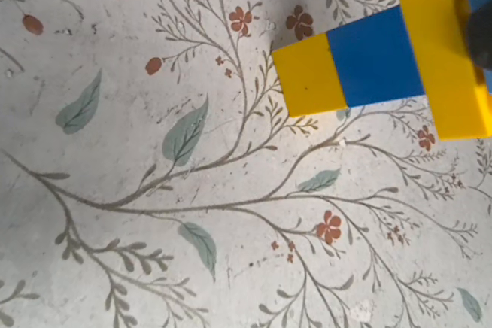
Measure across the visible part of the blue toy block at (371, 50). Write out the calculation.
Actual size ≈ 3.0 cm
Opposite edges: (362, 19), (386, 100)
Apparent size = √((386 − 362)² + (100 − 19)²) = 84 px
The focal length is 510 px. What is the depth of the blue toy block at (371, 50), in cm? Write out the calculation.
Depth = focal length × actual size ÷ apparent size = 510 × 3.0 ÷ 84 = 18.2 cm
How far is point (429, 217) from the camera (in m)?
0.286
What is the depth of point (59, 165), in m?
0.187
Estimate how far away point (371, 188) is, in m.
0.266
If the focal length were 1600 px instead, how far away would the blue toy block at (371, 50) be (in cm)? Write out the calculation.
Depth = focal length × actual size ÷ apparent size = 1600 × 3.0 ÷ 84 = 57.1 cm
